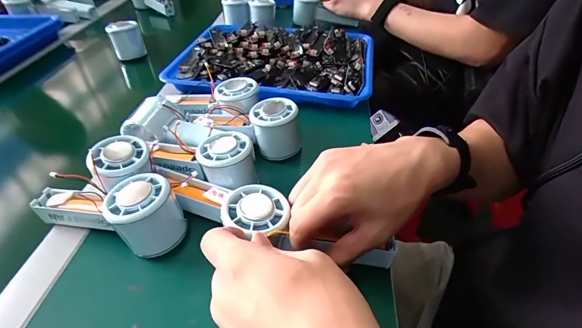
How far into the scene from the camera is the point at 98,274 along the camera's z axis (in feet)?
0.980

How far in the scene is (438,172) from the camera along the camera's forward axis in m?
0.271

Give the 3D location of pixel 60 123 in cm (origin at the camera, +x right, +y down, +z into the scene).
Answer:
(-77.5, -13.8, 111.5)

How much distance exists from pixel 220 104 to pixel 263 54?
0.223m

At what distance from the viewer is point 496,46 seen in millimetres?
574

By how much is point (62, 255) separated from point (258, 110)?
249 millimetres

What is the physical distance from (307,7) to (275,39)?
0.589ft

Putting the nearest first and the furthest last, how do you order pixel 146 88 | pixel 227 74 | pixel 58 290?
1. pixel 58 290
2. pixel 227 74
3. pixel 146 88

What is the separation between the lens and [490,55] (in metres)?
0.585

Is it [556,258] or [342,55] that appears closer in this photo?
[556,258]

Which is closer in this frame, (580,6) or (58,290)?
(580,6)

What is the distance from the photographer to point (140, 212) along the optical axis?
273 millimetres

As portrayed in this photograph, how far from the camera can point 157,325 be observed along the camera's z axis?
265 millimetres

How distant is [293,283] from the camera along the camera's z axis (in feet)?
0.529

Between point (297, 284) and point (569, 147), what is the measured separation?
23.3 centimetres

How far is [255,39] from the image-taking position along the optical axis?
59.7 cm

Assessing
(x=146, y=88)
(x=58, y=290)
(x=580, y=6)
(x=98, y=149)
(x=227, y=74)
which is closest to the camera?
(x=580, y=6)

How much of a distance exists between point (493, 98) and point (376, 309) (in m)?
0.262

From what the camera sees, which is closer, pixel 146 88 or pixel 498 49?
pixel 498 49

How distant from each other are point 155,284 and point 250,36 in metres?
0.467

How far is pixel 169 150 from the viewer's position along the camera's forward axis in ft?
1.260

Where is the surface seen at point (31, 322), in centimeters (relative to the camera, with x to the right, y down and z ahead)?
(-20.8, 12.7, 26.6)

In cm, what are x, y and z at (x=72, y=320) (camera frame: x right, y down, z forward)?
(-17.5, 12.6, 26.7)
